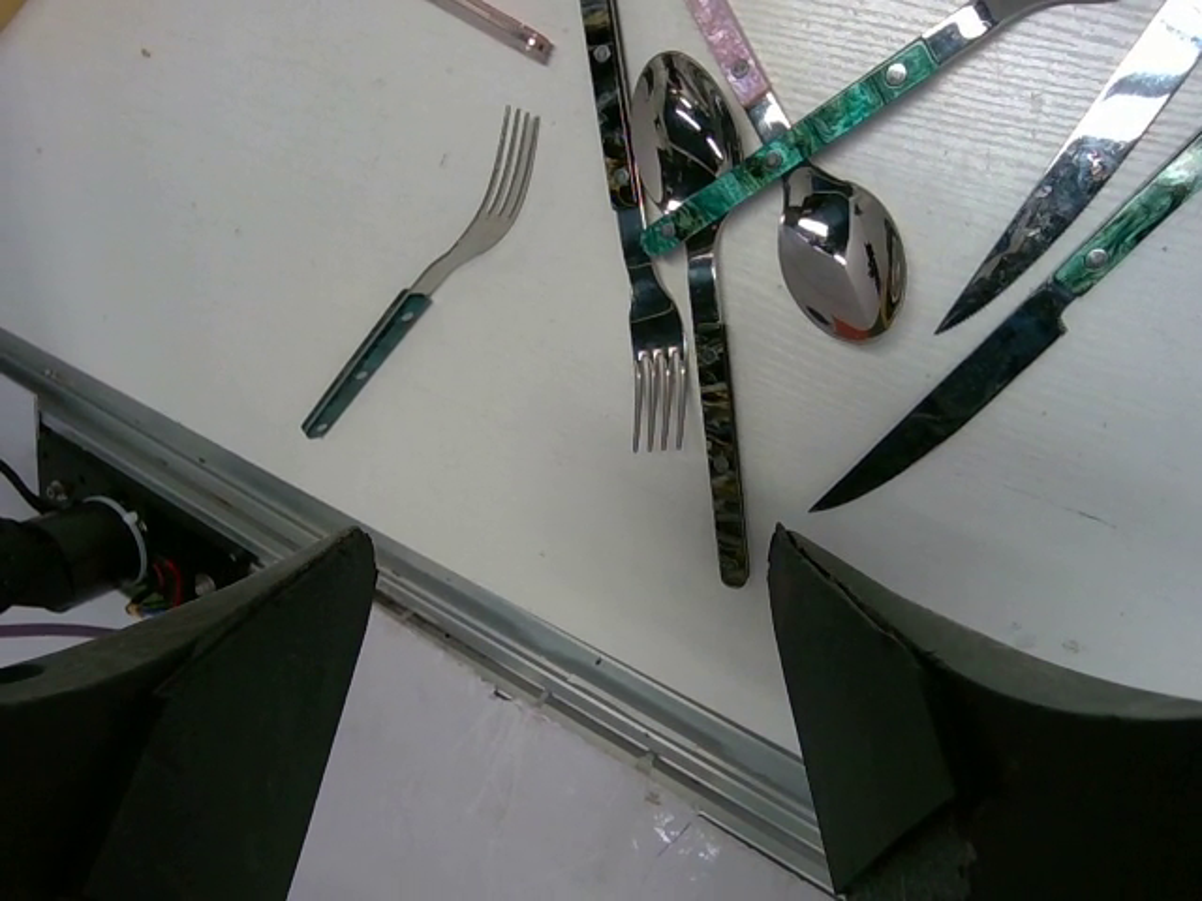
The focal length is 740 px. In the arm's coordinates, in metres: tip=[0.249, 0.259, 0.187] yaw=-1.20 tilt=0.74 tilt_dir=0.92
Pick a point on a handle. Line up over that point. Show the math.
Handle: pixel (406, 308)
Spot straight below the gripper: (770, 401)
Error right in the image ≈ -0.179 m
Error up in the image ≈ 0.032 m
Image right, in the arm's axes = (cos(yaw), sin(yaw)) = (cos(-1.20), sin(-1.20)) = (0.362, -0.932)
Image up, in the arm's axes = (-sin(yaw), cos(yaw)) = (0.932, 0.362)
Move = error right * image right + error up * image up = -0.179 * (0.362, -0.932) + 0.032 * (0.932, 0.362) = (-0.035, 0.178) m
Target = tip + move = (0.249, 0.259) + (-0.035, 0.178) = (0.214, 0.437) m
Length of the move = sqrt((-0.035)^2 + 0.178^2) = 0.181 m
Already lined up (within 0.02 m)? 0.181 >= 0.02, so no
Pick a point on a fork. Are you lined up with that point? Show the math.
Fork: pixel (508, 188)
Spot straight below the gripper: (770, 401)
Error right in the image ≈ -0.121 m
Error up in the image ≈ 0.086 m
Image right, in the arm's axes = (cos(yaw), sin(yaw)) = (cos(-1.20), sin(-1.20)) = (0.362, -0.932)
Image up, in the arm's axes = (-sin(yaw), cos(yaw)) = (0.932, 0.362)
Move = error right * image right + error up * image up = -0.121 * (0.362, -0.932) + 0.086 * (0.932, 0.362) = (0.036, 0.144) m
Target = tip + move = (0.249, 0.259) + (0.036, 0.144) = (0.285, 0.403) m
Length of the move = sqrt(0.036^2 + 0.144^2) = 0.148 m
Lined up (within 0.02 m)? 0.148 >= 0.02, so no
